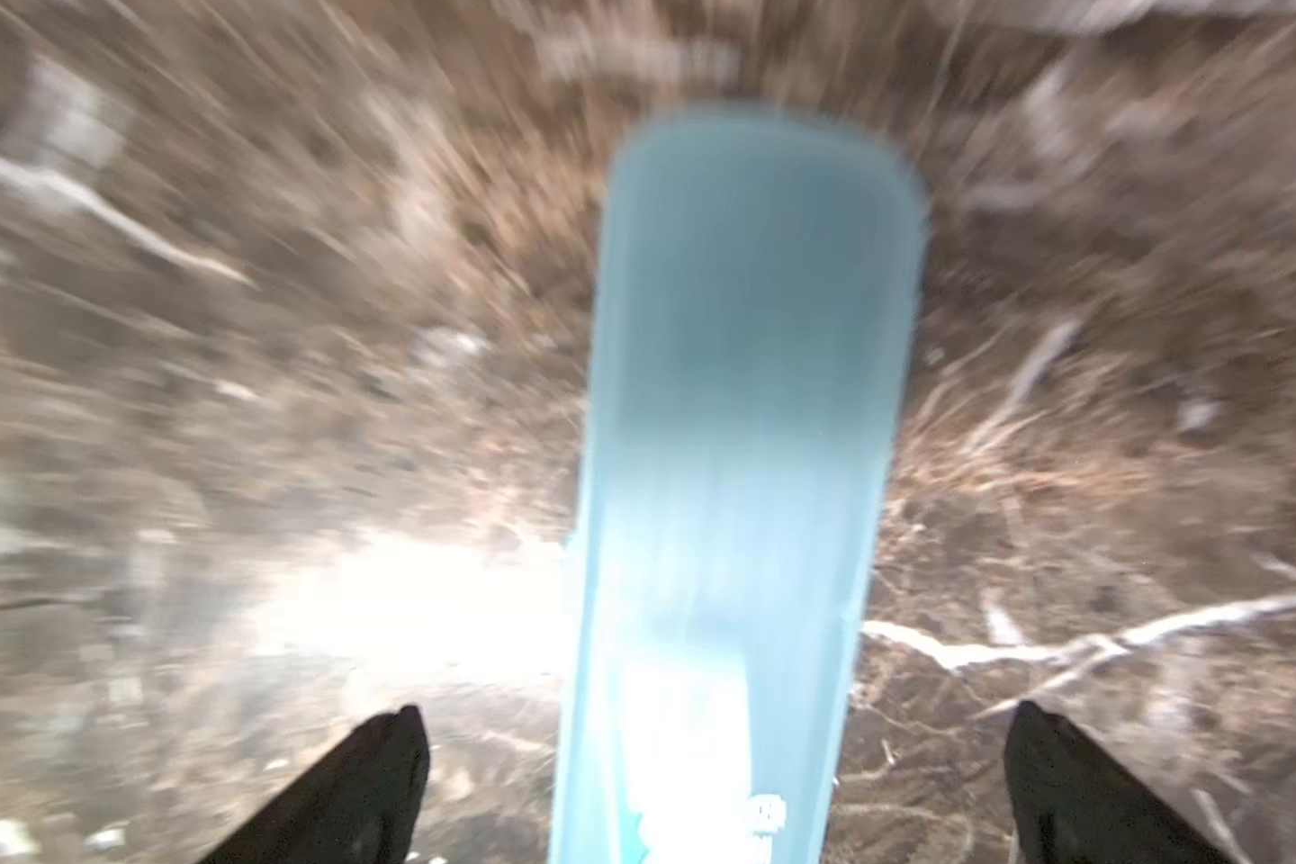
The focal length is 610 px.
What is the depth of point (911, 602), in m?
0.173
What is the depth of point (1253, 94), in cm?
15.3
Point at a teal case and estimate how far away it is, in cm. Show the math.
Position in the image: (760, 221)
Edges: (580, 504), (875, 535)
Size in pixels = √((875 - 580)² + (535 - 504)²) = 297 px
True size ≈ 7.8 cm
Depth = focal length × true size / size in pixels = 610 × 7.8 / 297 = 16.0 cm
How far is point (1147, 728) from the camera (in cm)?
18.4
